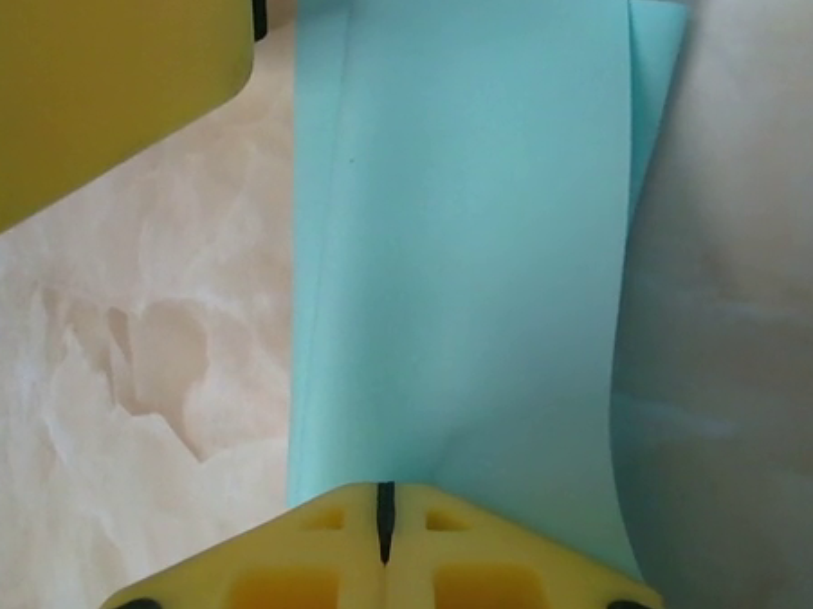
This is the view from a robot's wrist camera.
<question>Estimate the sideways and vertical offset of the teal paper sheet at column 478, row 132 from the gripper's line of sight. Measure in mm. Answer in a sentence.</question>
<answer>The alignment correction needed for the teal paper sheet at column 478, row 132 in the gripper's own frame is 11 millimetres to the right and 48 millimetres up.</answer>
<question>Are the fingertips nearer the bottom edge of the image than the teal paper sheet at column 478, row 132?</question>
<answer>Yes.</answer>
